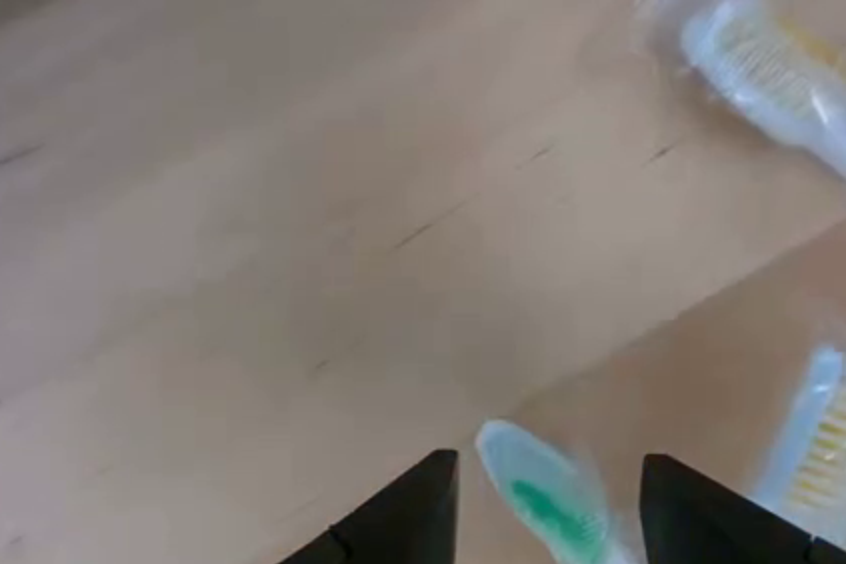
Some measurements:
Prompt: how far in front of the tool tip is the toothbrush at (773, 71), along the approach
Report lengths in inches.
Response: That'd be 1.4 inches.

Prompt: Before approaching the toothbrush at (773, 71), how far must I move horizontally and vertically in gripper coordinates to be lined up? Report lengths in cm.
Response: The gripper should go 4.3 centimetres right and 6.6 centimetres up.

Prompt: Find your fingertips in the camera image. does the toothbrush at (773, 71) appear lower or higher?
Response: The toothbrush at (773, 71) is higher in the camera image.

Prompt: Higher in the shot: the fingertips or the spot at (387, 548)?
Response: In the shot, the fingertips appear higher than the spot at (387, 548).

